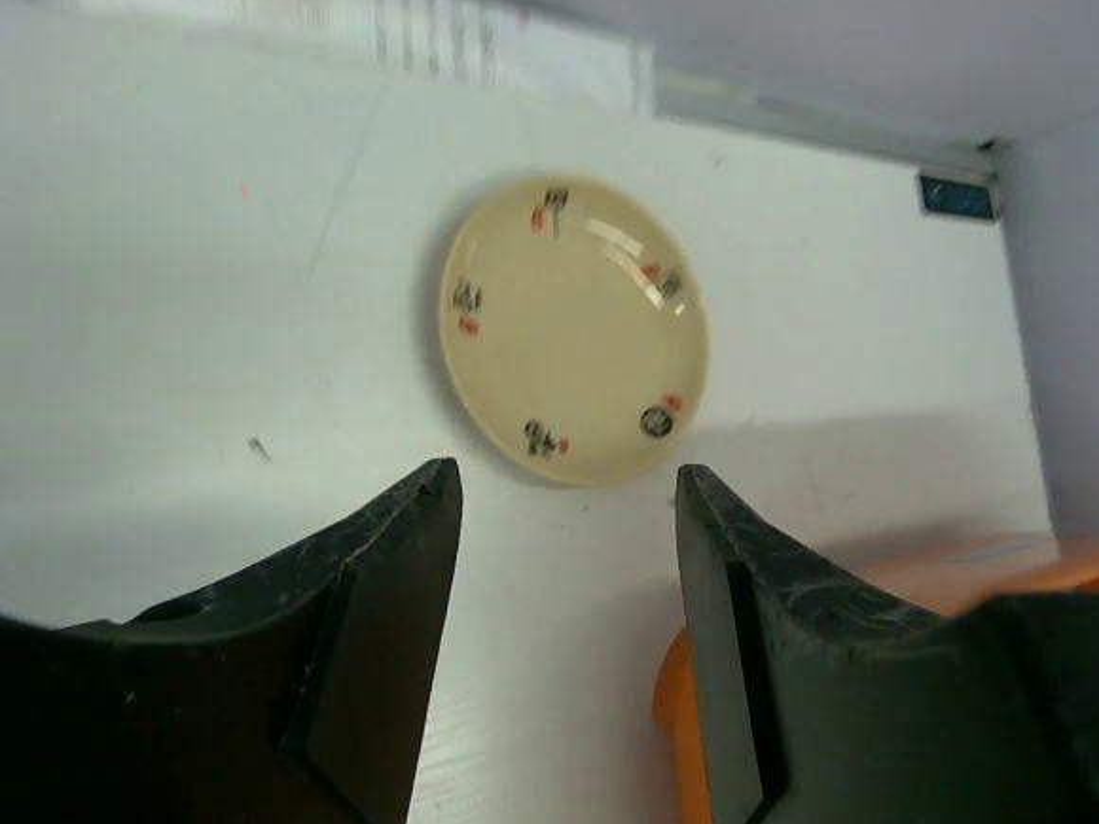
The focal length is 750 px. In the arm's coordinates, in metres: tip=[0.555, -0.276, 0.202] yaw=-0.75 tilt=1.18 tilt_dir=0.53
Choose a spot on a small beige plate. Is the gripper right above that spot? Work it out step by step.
Small beige plate: at (571, 313)
Spot straight below the gripper: (318, 512)
Offset right in the image ≈ 0.112 m
Offset up in the image ≈ 0.100 m
Image right, in the arm's axes = (cos(yaw), sin(yaw)) = (cos(-0.75), sin(-0.75)) = (0.732, -0.682)
Image up, in the arm's axes = (-sin(yaw), cos(yaw)) = (0.682, 0.732)
Move = offset right × image right + offset up × image up = 0.112 × (0.732, -0.682) + 0.100 × (0.682, 0.732) = (0.150, -0.003) m
New position = tip + move = (0.555, -0.276) + (0.150, -0.003) = (0.705, -0.279) m
Length of the move = √(0.150² + (-0.003)²) = 0.150 m
Lined up (within 0.02 m)? 0.150 ≥ 0.02, so no
